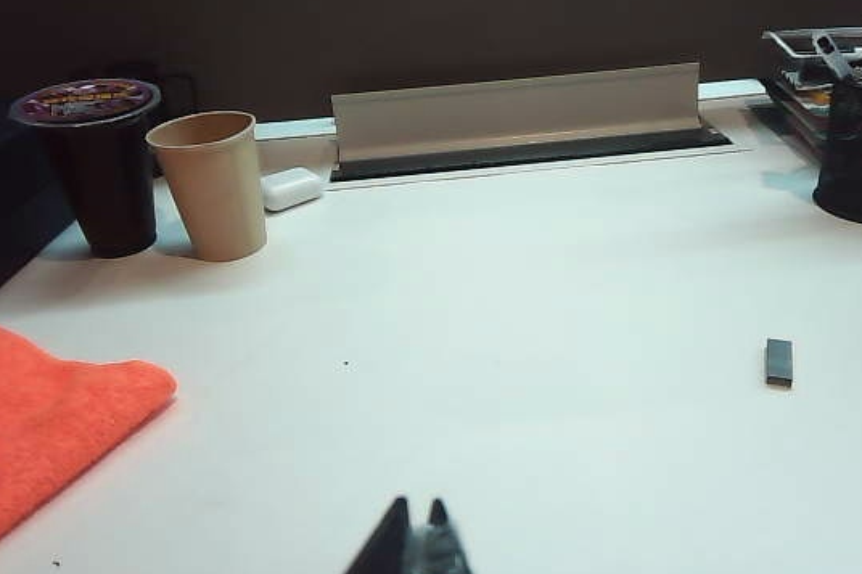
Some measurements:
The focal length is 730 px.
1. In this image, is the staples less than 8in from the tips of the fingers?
No.
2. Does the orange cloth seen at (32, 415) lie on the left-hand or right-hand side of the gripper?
Hmm, left.
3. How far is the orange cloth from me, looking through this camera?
Around 14.9in.
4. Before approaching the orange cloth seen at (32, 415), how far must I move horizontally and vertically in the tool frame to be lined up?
It's 8.9in left and 7.3in down in the gripper's frame.
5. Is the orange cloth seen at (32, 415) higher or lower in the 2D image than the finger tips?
In the 2D image, the orange cloth seen at (32, 415) appears higher than the finger tips.
